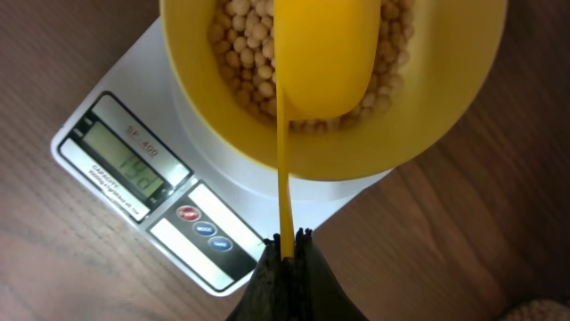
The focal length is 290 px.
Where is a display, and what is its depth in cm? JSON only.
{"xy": [101, 139], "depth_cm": 17.1}
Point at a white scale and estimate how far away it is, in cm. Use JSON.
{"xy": [205, 218], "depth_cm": 18.4}
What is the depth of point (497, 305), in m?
0.23
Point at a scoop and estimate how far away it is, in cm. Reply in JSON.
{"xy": [337, 54], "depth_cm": 10.0}
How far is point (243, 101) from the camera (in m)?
0.14
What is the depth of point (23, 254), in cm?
20.7
